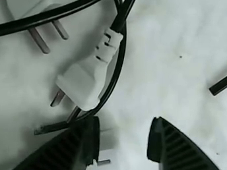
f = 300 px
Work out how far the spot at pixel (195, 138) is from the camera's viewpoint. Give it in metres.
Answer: 0.163 metres
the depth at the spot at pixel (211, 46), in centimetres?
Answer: 15.0 centimetres
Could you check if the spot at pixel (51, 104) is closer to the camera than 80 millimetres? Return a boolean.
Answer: false
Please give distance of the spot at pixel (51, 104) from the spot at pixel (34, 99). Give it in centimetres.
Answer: 0.9 centimetres
